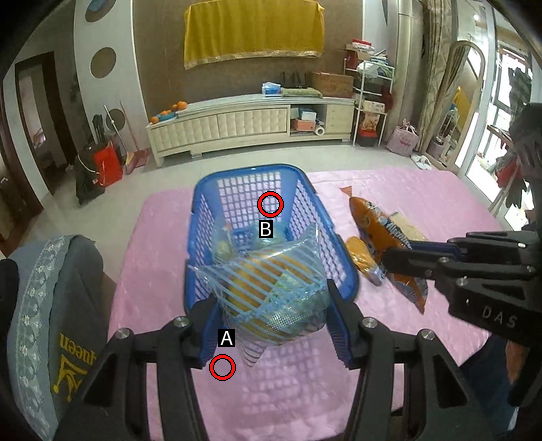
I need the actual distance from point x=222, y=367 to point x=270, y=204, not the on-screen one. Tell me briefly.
Around 28.1 cm.
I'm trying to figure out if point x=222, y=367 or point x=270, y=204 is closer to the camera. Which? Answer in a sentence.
Point x=222, y=367 is nearer the lens.
